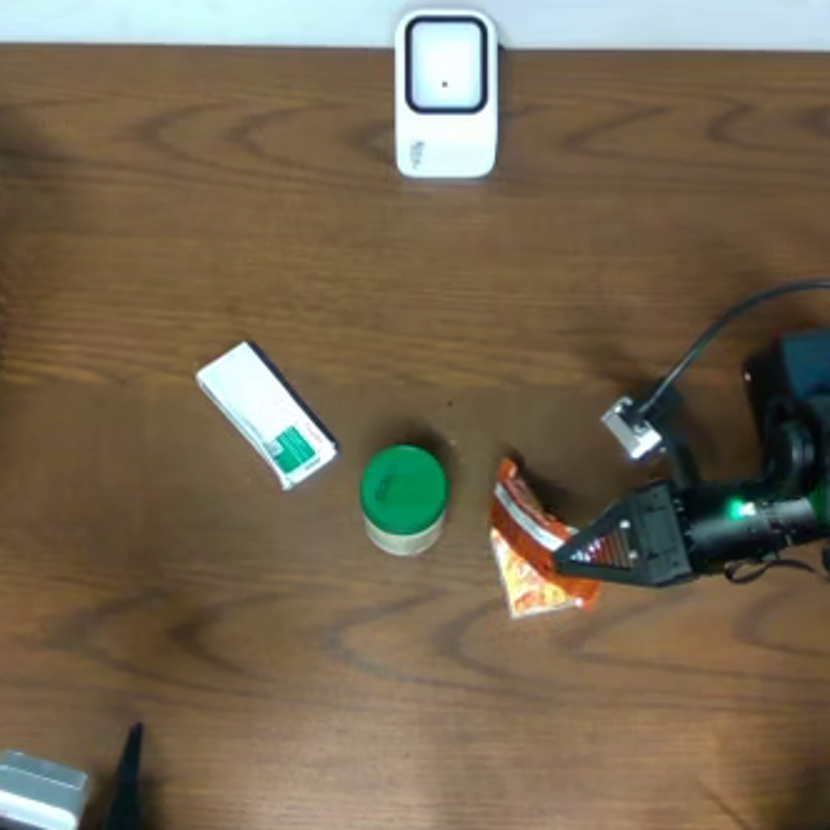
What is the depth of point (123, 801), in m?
0.530
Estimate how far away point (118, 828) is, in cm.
51.8
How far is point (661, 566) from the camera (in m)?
0.716
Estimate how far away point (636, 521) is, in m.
0.761
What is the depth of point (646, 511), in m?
0.749
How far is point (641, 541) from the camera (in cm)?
75.8
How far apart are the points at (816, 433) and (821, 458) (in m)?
0.015
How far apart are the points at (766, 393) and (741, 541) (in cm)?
9.8
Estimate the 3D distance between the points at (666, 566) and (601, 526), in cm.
7.1
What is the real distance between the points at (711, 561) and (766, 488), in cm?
5.8
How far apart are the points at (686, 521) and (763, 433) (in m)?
0.078
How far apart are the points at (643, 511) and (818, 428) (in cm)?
14.8
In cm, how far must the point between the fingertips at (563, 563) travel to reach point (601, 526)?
4.2
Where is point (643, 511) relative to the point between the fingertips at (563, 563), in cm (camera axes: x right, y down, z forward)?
4.6, -3.9, -4.7
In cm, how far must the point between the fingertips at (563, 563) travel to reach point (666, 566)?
9.8
